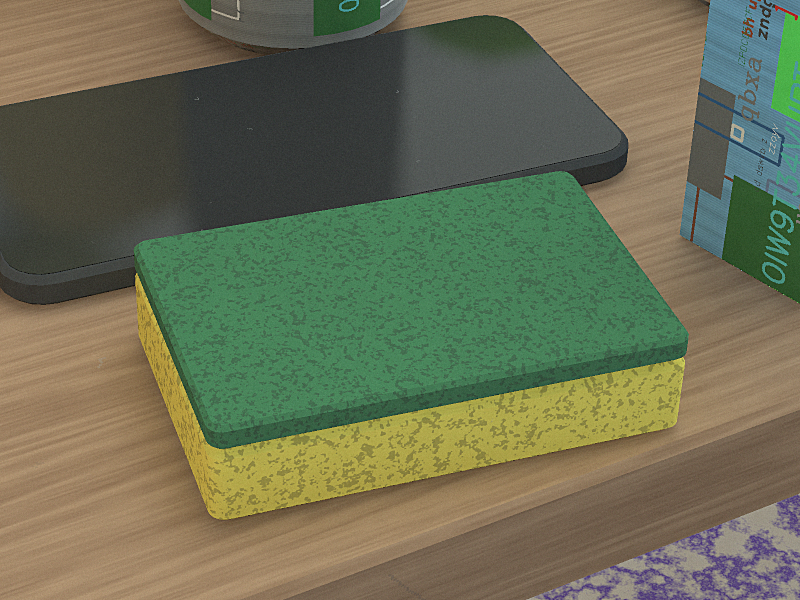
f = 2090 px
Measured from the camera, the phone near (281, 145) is 51.0 cm away.
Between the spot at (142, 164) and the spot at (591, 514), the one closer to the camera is the spot at (591, 514).
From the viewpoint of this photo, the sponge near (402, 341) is 42.1 cm away.
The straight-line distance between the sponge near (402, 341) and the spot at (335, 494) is 3.3 cm.
